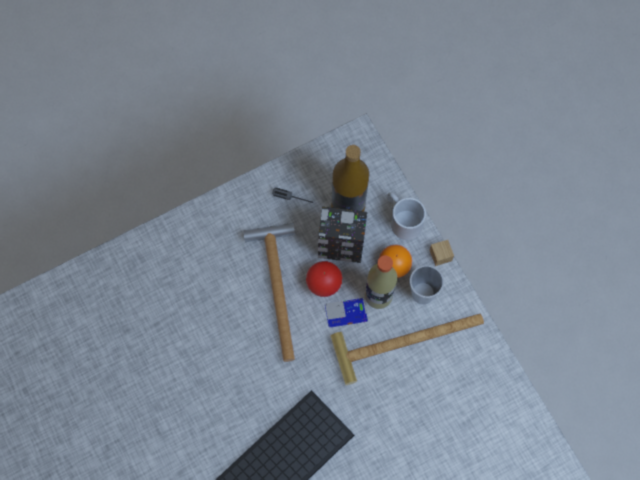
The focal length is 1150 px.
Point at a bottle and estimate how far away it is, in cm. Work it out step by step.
Pixel: (381, 283)
Edges: (367, 279), (395, 285)
Size in the image = √((395 - 367)² + (285 - 279)²) = 29 px
Real size ≈ 5.9 cm
Depth = focal length · real size / size in the image = 1150 · 5.9 / 29 = 234.0 cm
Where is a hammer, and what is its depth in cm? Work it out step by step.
Pixel: (394, 343)
Edges: (338, 359), (481, 316)
Size in the image = √((481 - 338)² + (359 - 316)²) = 149 px
Real size ≈ 31.7 cm
Depth = focal length · real size / size in the image = 1150 · 31.7 / 149 = 244.7 cm
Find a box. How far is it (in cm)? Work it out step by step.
Pixel: (341, 234)
Edges: (319, 232), (363, 237)
Size in the image = √((363 - 319)² + (237 - 232)²) = 44 px
Real size ≈ 9.1 cm
Depth = focal length · real size / size in the image = 1150 · 9.1 / 44 = 237.8 cm
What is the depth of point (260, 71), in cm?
349.7
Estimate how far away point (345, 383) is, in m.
2.401
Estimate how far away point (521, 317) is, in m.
3.251
